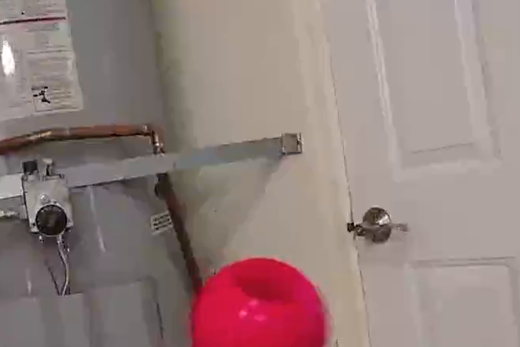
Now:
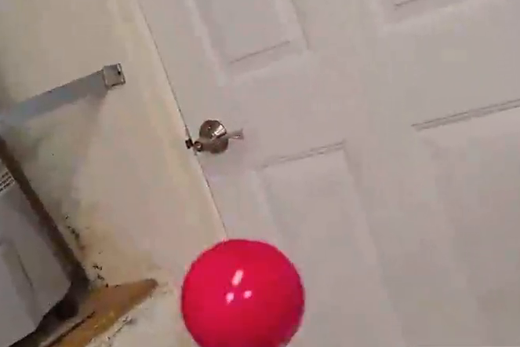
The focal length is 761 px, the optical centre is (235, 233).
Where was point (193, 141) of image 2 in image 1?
[355, 225]
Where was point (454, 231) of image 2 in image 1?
out of view
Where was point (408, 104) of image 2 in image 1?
out of view
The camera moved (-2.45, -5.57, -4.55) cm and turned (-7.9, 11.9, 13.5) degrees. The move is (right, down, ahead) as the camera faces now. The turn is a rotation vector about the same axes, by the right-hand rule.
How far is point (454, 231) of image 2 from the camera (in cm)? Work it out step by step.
Same point in image 1: out of view, so can't triangulate
Depth ~ 137.4 cm
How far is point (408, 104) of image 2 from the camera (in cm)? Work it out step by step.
Same point in image 1: out of view, so can't triangulate
Depth ~ 132.1 cm
